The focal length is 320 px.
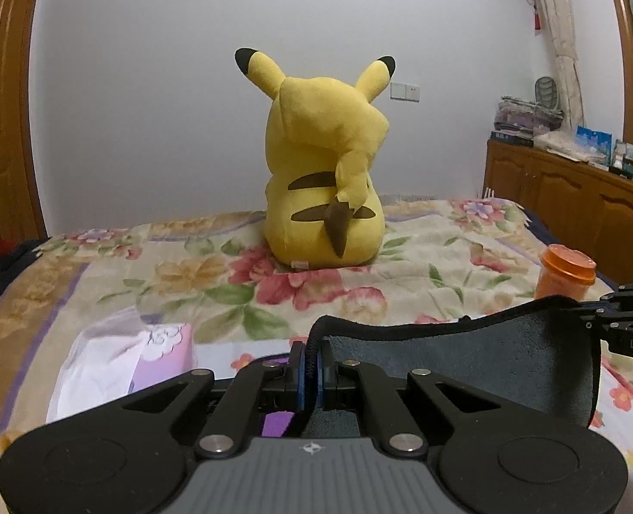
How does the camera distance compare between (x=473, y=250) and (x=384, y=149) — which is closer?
(x=473, y=250)

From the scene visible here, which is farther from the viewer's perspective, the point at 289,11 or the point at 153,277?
the point at 289,11

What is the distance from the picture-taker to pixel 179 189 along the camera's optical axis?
1.421 m

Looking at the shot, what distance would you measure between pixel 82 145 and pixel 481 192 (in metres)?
2.245

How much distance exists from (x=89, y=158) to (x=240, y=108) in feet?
2.611

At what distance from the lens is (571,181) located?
1093 millimetres

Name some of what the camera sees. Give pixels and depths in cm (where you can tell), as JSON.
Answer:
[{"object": "pink tissue pack", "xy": [138, 360], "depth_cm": 23.8}, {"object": "dark grey towel", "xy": [462, 364]}, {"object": "flowered bedspread", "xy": [224, 286], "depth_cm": 51.8}, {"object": "yellow Pikachu plush", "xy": [324, 170], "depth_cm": 54.3}, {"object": "wooden cabinet", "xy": [570, 196], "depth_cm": 111.3}]

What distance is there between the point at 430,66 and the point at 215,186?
4.188 ft

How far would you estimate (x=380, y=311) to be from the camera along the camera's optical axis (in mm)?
471

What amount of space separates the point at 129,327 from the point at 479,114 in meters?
1.940

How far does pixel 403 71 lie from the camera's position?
1408 millimetres

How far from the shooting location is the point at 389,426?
0.063 m

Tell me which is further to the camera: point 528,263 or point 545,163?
point 545,163

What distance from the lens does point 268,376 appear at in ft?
0.317

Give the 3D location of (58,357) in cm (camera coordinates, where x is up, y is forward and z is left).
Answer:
(-12.8, 30.7, 34.4)

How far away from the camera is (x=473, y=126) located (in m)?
1.591

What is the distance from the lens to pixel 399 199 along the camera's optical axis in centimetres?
170.9

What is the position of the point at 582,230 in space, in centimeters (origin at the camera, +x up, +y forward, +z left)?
(13.7, 106.4, -118.3)
